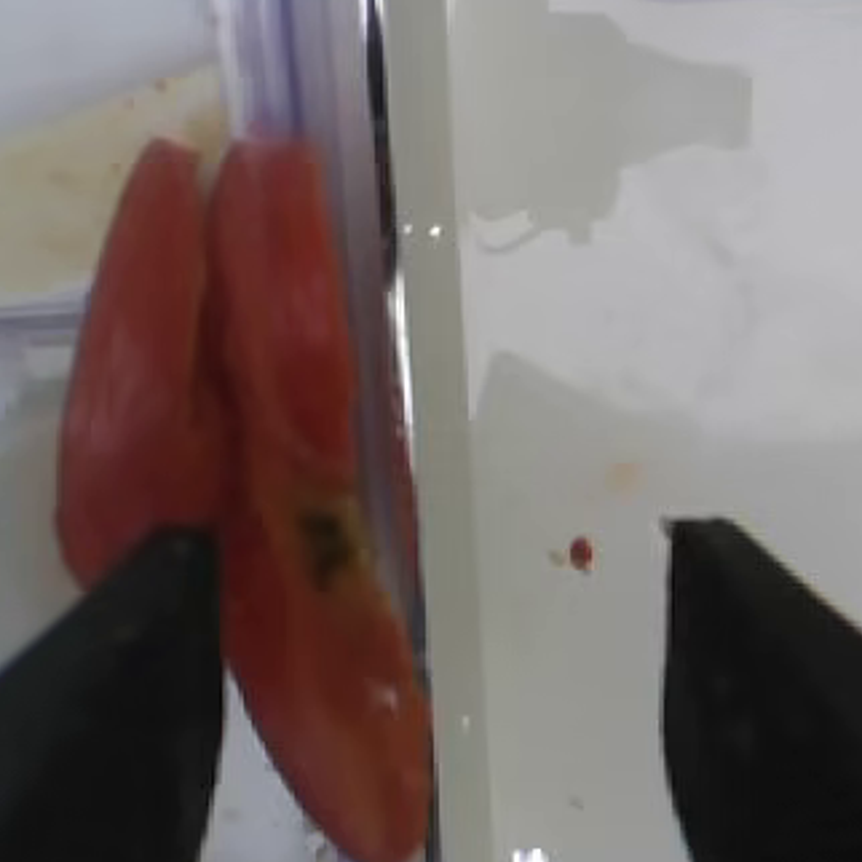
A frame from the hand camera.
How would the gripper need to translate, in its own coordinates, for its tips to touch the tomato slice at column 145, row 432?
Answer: 0.034 metres left, 0.002 metres up and 0.034 metres forward
